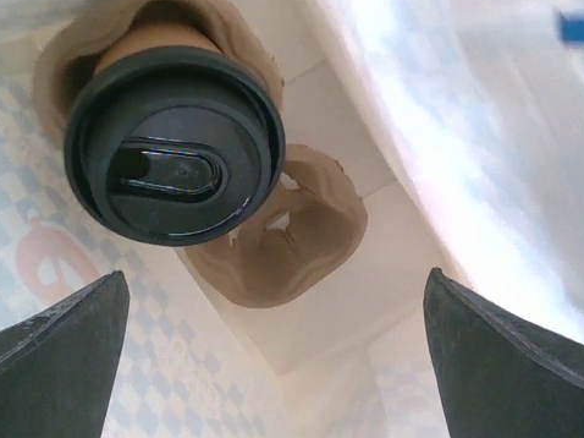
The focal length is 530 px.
What distance is the round black lid from the camera at? Report lengths in millimeters. Number only.
Answer:
206
Is the round black lid sitting left or right of the fingertips?
Answer:
left
